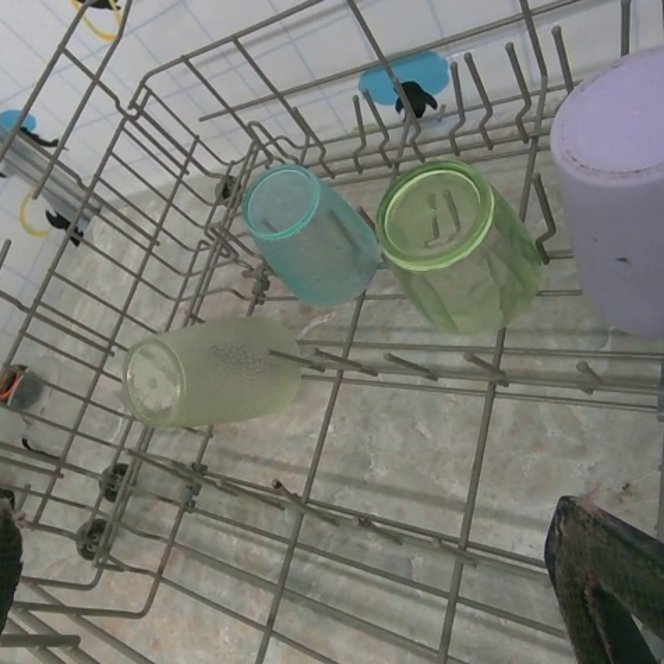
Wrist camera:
sideways alignment to the pale green cup at x=216, y=371 ... 40 mm left.
fingertips to the lavender cup at x=635, y=190 ... 128 mm right / 33 mm up / 129 mm forward.
the teal cup at x=307, y=239 from gripper fingertips ... 268 mm.
